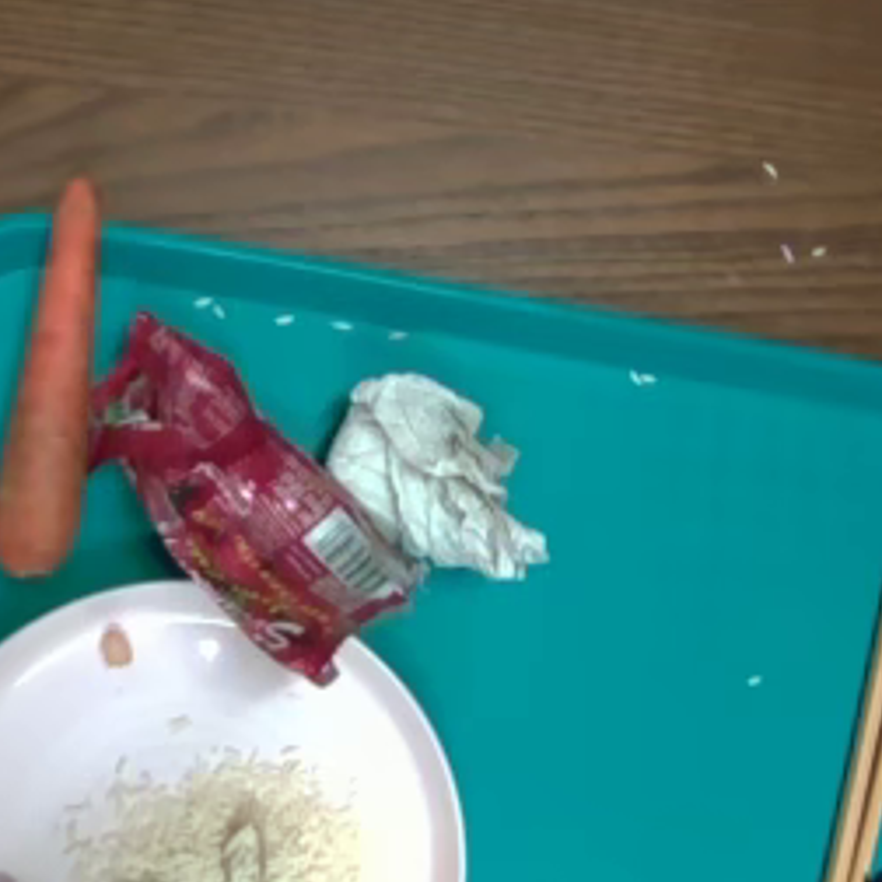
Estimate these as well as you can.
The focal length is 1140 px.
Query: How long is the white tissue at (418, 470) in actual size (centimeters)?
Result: About 7.8 cm.
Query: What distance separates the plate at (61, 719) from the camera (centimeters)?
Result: About 37.5 cm.
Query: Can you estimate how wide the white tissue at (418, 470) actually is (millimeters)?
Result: About 43 mm.
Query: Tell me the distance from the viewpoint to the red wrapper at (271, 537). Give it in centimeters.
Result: About 37.2 cm.
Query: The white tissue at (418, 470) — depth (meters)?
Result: About 0.364 m.
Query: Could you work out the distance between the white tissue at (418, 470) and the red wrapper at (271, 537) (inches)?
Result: About 2.1 in.
